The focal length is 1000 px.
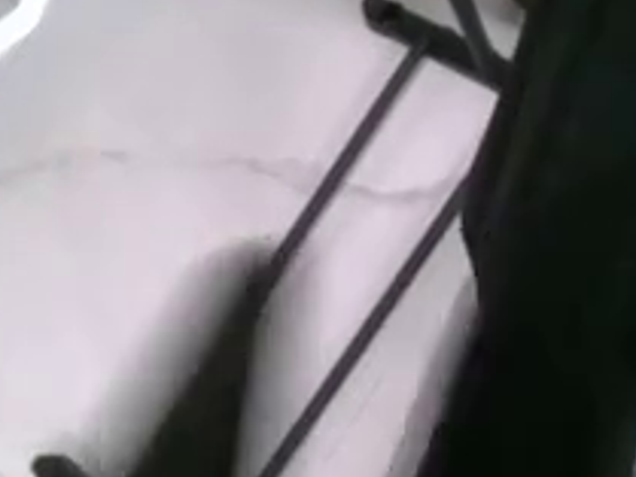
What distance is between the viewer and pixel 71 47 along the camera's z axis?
1486mm

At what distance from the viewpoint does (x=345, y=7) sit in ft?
4.438

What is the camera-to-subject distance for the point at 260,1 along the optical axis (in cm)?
140.4

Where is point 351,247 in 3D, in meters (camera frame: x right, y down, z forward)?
(0.043, 0.012, 1.215)

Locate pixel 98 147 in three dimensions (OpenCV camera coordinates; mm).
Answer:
(-298, -124, 1404)

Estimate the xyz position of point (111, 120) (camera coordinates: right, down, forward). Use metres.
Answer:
(-0.283, -0.163, 1.415)

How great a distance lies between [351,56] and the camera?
4.330 feet

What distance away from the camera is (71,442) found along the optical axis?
1.243 metres

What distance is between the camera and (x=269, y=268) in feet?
4.065

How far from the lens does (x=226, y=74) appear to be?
4.518ft

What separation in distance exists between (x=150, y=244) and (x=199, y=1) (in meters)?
0.368

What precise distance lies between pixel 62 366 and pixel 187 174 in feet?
0.970

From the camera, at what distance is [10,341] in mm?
1331

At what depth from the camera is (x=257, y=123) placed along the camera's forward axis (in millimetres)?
1334

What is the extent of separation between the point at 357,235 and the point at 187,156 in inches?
10.91

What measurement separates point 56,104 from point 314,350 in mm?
563
